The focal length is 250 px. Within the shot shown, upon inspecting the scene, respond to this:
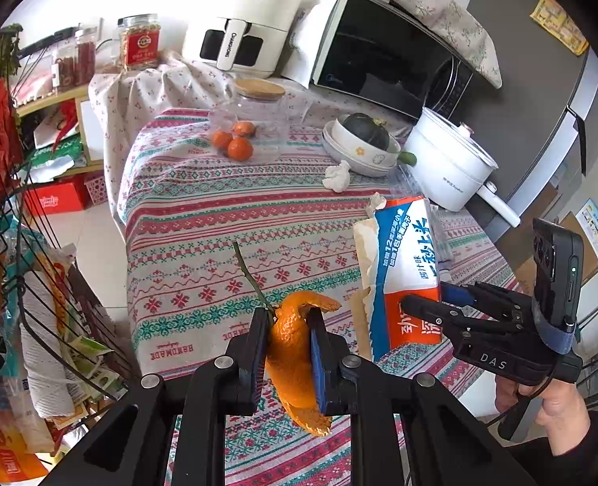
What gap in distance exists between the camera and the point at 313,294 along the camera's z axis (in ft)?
0.396

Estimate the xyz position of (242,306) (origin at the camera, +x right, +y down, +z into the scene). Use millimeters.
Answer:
(-55, 62, 228)

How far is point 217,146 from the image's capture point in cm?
37.6

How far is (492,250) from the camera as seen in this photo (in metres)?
0.504

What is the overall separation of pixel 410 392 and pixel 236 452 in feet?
0.555

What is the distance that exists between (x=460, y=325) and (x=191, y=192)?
1.113 feet

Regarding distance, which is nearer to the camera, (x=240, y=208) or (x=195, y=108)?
(x=240, y=208)

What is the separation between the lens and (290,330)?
99 millimetres

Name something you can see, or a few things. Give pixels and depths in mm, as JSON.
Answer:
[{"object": "bench", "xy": [200, 223], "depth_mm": 279}]

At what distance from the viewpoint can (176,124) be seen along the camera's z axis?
0.392 meters

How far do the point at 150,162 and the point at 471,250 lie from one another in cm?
65.1

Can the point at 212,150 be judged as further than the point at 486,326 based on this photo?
Yes

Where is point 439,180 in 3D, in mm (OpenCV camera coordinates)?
(312, -140, 465)

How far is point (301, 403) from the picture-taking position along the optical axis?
0.100 meters

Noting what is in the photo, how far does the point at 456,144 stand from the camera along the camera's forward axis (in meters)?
0.401

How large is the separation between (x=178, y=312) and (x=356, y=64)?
55.1 centimetres

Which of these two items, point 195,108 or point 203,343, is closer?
point 203,343

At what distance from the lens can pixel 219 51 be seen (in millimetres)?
377
